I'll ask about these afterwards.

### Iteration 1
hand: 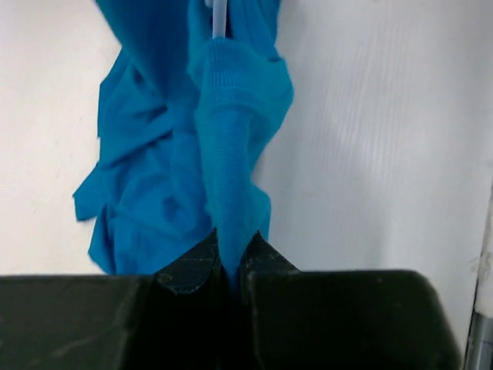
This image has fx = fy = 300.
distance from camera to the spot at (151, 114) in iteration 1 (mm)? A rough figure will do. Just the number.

321


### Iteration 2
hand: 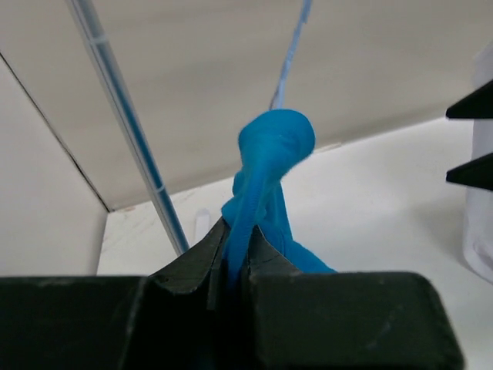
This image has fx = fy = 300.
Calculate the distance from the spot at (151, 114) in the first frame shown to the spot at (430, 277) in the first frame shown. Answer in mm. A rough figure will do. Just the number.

310

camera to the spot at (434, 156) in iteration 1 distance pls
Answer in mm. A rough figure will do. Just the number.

262

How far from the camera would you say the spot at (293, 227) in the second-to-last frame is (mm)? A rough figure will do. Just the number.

299

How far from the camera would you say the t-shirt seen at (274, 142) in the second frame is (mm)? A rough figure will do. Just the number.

112

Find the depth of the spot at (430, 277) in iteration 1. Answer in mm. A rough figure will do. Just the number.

259

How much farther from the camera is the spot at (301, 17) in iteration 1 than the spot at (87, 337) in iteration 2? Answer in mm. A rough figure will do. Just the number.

276

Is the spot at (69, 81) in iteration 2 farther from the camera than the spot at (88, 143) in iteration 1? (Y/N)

Y.

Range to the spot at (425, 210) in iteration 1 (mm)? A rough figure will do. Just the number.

262

